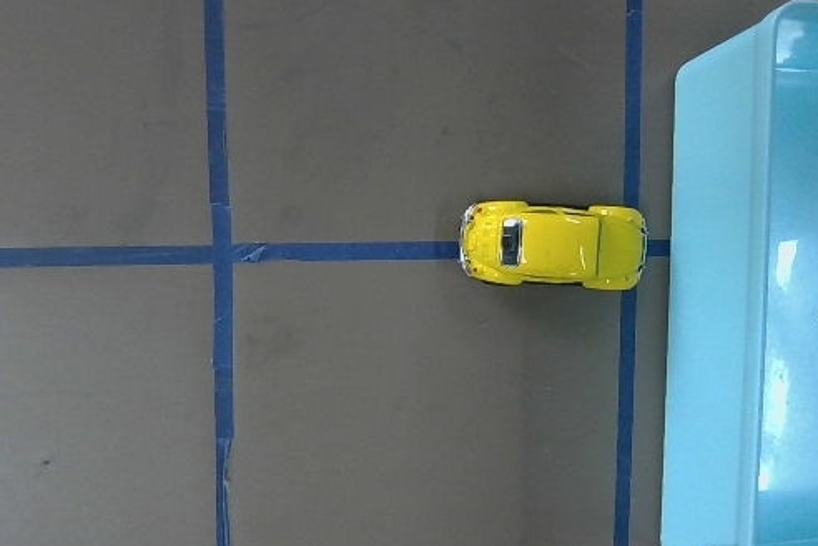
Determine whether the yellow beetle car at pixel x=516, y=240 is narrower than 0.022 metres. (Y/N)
N
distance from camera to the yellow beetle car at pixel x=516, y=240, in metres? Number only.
0.411
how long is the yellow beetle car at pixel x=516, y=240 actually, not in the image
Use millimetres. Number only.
105
